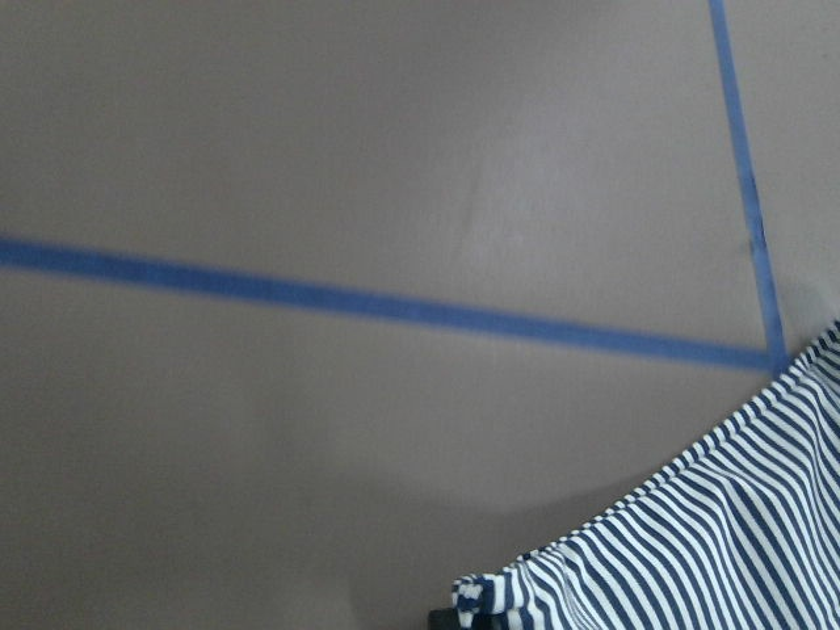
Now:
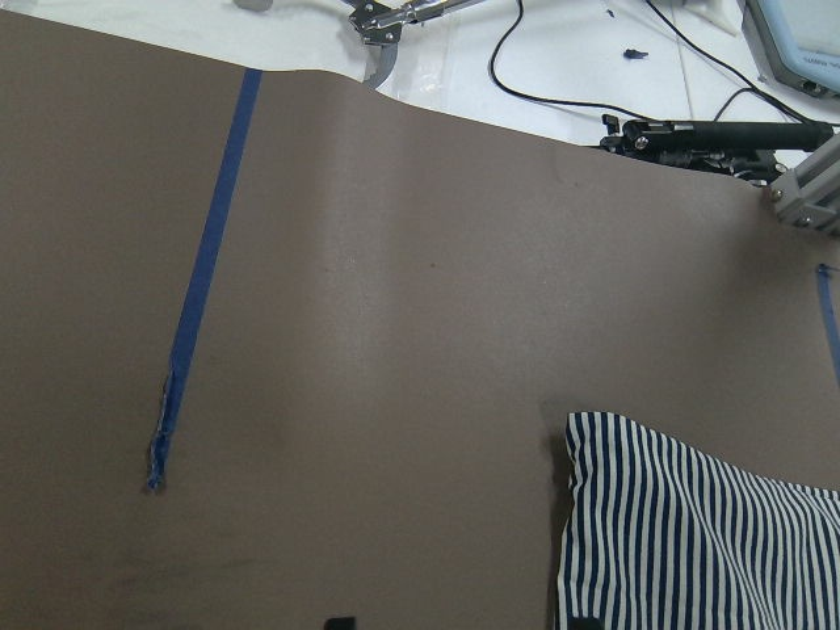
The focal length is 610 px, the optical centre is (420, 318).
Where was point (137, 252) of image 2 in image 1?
out of view
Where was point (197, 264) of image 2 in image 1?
out of view
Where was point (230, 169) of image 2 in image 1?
out of view
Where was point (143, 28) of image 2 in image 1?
out of view
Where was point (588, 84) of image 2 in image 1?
out of view
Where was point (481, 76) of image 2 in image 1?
out of view
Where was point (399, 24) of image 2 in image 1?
out of view
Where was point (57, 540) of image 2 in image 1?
out of view
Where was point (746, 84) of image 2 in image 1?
out of view
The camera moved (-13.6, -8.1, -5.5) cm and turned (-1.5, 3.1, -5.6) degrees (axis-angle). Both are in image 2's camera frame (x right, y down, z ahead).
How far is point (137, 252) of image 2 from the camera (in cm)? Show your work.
Same point in image 1: out of view, so can't triangulate
Depth by eye ≈ 30.9 cm
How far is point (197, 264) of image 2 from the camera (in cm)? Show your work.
Same point in image 1: out of view, so can't triangulate
Depth by eye ≈ 31.4 cm
